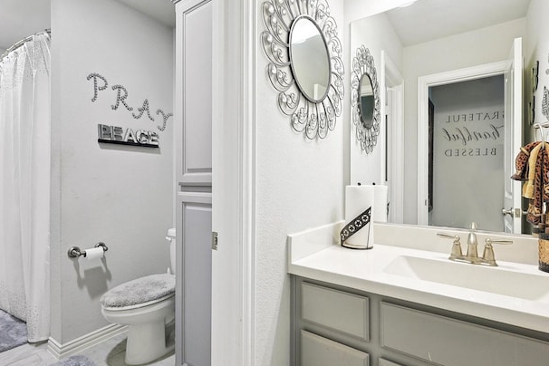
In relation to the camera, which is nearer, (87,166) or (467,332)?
(467,332)

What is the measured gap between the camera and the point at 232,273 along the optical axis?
94cm

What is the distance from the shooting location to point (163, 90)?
2441 millimetres

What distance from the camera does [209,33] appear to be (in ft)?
4.32

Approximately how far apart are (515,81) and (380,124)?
0.55 m

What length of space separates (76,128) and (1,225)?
4.13ft

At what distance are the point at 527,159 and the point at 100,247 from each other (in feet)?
7.81

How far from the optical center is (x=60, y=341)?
1.79m

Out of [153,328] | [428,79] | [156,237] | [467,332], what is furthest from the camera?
[156,237]

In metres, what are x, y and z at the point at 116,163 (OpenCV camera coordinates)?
(-1.18, -0.14, 2.11)

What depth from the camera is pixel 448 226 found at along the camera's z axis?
127 centimetres

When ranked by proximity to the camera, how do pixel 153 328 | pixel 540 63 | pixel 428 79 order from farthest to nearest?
1. pixel 153 328
2. pixel 428 79
3. pixel 540 63

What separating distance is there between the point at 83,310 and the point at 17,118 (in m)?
1.55

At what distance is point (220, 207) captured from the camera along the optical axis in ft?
3.16

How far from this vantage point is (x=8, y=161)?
2266 mm

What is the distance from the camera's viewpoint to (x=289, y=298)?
1.14 m

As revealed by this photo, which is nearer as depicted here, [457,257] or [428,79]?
[457,257]

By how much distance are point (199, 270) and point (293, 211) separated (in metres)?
0.56

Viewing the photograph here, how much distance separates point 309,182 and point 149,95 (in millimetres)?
1756

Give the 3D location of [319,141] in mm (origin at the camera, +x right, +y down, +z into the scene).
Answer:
(207, -190, 1309)

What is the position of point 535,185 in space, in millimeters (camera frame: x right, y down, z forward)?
(939, 8, 1025)

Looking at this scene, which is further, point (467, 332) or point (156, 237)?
point (156, 237)

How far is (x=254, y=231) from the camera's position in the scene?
3.11 feet
